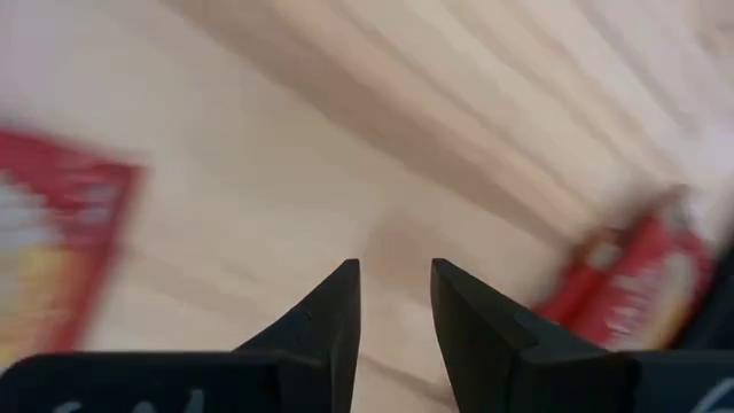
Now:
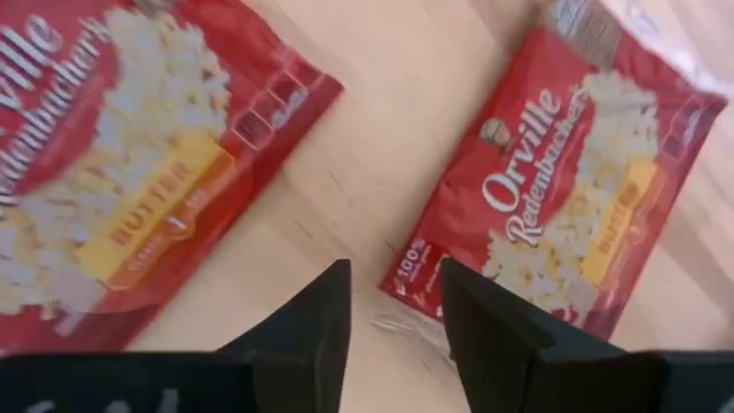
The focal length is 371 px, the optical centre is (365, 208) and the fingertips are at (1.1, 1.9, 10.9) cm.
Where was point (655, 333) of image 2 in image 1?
[478, 267]
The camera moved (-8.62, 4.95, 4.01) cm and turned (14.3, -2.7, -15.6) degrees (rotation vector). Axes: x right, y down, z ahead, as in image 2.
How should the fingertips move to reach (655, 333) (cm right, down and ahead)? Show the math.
In image 1: (478, 267)
Lens distortion: small
With the camera's turn undone = (478, 267) rotated by (-14.3, 2.7, 15.6) degrees = (472, 404)
Disparity in x = 472 - 655 = -183 px
Pixels from centre = 472 - 365 = 107 px
Depth = (focal length · move right - pixels from centre · move ahead) / disparity = (371 · (-8.62) - 107 · 4.01) / (-183) = (-3198.02 - 429.07) / (-183) = -3627.09 / (-183) = 19.8 cm
Right of the camera ≈ 15.7 cm
Down from the camera ≈ 6.7 cm
From the fingertips = (right, down, depth) - fingertips = (15.7, 6.7, 19.8) - (1.1, 1.9, 10.9) = (14.6, 4.8, 8.9) cm
Between the fingers? no
